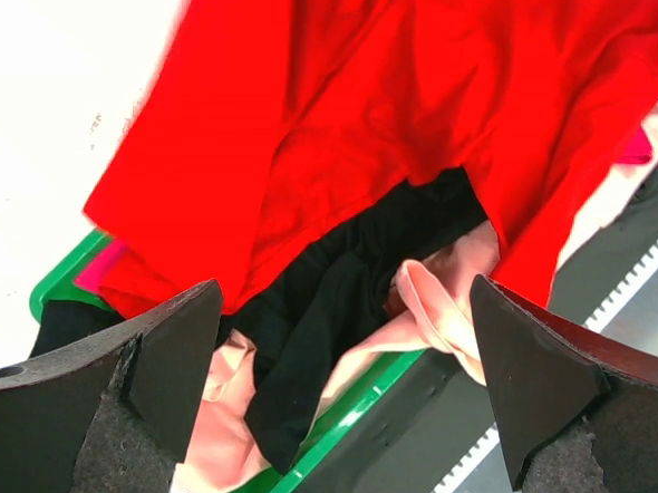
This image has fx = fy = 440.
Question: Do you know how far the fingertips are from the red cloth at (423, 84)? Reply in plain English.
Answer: Distance from the claw tips to the red cloth at (423, 84) is estimated at 227 millimetres.

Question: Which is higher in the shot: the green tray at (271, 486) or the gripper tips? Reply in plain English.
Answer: The gripper tips are higher in the shot.

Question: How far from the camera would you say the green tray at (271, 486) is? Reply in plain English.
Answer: From the lens, the green tray is about 319 millimetres away.

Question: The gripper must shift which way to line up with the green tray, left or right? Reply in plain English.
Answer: From the hand's current position, the green tray is to the left.

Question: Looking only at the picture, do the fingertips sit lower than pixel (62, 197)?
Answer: Yes.

